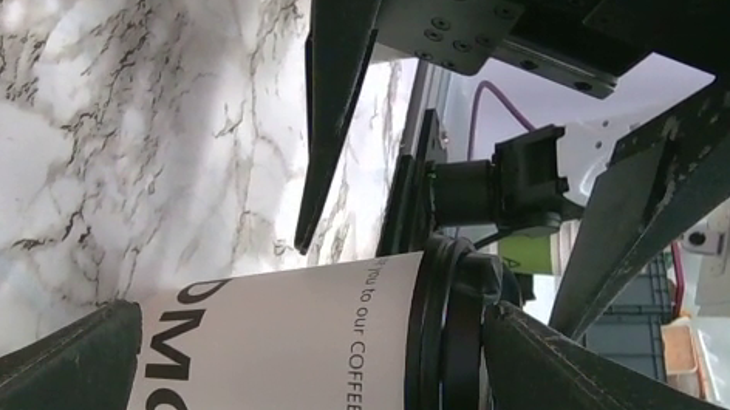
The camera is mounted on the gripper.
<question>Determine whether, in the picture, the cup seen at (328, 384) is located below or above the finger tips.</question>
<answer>below</answer>
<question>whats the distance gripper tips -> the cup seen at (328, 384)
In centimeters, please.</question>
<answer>2.3</answer>
